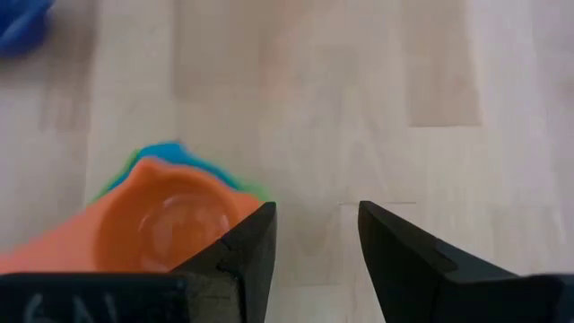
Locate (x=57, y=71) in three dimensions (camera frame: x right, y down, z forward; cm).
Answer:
(-13.1, -5.3, 16.3)

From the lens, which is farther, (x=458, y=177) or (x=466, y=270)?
(x=458, y=177)

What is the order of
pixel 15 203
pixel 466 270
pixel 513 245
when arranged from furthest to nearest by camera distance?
1. pixel 513 245
2. pixel 15 203
3. pixel 466 270

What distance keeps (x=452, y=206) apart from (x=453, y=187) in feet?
0.039

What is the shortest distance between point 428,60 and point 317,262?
0.144 metres

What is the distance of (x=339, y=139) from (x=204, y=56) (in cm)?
9.5

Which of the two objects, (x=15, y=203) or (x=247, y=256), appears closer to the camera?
(x=247, y=256)

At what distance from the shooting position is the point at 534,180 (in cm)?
17.9

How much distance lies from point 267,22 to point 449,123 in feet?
0.424

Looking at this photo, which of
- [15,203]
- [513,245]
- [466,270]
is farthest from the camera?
[513,245]

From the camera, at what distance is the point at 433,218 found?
0.170 meters

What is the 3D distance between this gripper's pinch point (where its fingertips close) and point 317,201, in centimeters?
5.6

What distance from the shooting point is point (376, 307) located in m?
0.159

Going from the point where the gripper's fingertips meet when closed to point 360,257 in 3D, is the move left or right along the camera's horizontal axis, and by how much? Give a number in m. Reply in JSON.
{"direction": "right", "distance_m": 0.029}

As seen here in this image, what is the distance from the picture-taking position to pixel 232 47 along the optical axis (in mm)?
175

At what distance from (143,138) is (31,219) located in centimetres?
6.9

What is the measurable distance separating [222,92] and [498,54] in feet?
0.596

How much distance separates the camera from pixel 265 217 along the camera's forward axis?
89 mm

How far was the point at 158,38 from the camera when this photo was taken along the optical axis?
17.2 cm

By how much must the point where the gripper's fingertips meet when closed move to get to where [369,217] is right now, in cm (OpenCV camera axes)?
(1.5, -0.2, -1.6)

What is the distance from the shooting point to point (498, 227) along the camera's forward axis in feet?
0.566

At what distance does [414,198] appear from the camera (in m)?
0.171

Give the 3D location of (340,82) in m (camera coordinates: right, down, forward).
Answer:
(0.031, -0.050, 0.178)

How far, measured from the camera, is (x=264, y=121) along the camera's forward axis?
17.0cm

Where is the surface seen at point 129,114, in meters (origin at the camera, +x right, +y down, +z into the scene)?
(-0.090, -0.029, 0.163)

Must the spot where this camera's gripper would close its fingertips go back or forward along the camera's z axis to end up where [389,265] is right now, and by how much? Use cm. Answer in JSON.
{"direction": "back", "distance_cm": 2.9}

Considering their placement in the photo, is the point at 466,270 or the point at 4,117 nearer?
the point at 466,270
